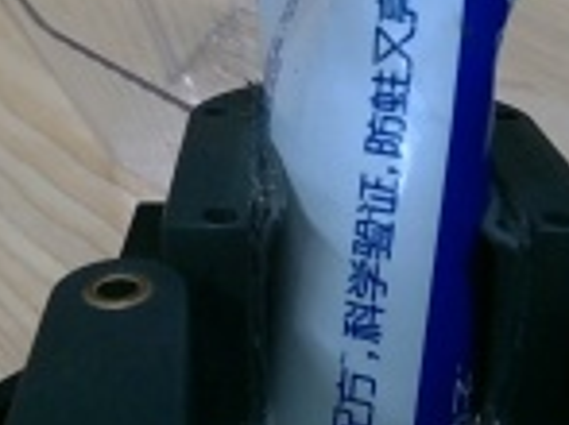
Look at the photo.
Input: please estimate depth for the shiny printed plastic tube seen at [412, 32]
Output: In camera coordinates, the shiny printed plastic tube seen at [412, 32] has a depth of 6.9 cm.
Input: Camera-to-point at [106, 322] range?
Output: From the viewpoint of this photo, the point at [106, 322] is 6.7 cm away.
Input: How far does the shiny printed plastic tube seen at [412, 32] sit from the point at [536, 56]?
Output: The distance of the point at [536, 56] from the shiny printed plastic tube seen at [412, 32] is about 23.6 cm.
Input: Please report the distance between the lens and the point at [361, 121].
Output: As far as I can tell, the point at [361, 121] is 7.2 cm from the camera.
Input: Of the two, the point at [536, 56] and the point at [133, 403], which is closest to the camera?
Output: In this photo, of the point at [536, 56] and the point at [133, 403], the one closer to the camera is the point at [133, 403].
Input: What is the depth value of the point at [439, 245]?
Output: The range from the camera to the point at [439, 245] is 7.4 cm.
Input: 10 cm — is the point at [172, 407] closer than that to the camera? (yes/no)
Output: Yes.
